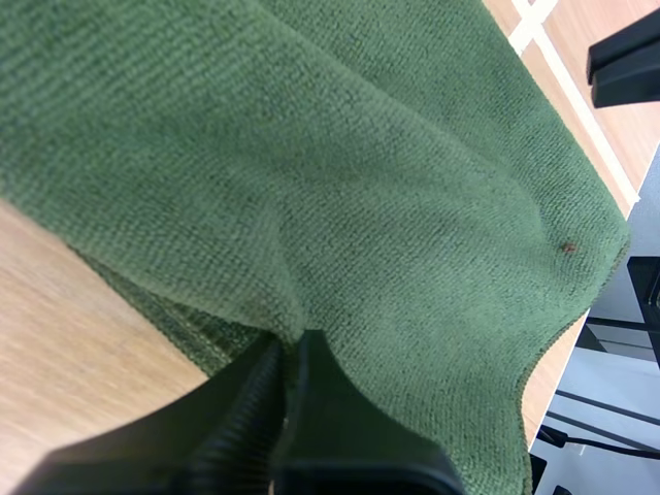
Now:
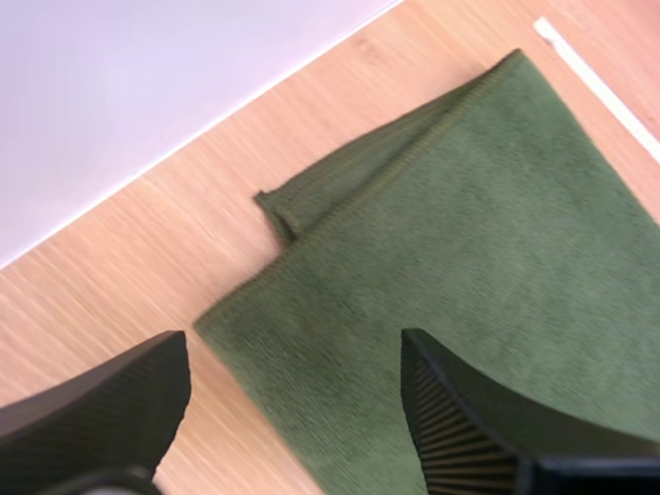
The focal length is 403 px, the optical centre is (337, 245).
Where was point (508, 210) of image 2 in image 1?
out of view
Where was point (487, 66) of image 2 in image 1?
out of view
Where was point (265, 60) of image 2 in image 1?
out of view
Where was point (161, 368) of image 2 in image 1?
on the gripper
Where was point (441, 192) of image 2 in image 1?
out of view
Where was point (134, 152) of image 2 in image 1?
out of view
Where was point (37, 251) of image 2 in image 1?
out of view
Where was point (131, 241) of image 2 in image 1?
out of view
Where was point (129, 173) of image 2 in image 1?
out of view
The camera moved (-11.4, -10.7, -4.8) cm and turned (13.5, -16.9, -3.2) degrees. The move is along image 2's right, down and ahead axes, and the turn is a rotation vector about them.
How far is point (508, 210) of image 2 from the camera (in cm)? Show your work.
Same point in image 1: out of view, so can't triangulate
Depth ≈ 19.7 cm
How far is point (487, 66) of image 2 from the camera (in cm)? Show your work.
Same point in image 1: out of view, so can't triangulate
Depth ≈ 22.6 cm
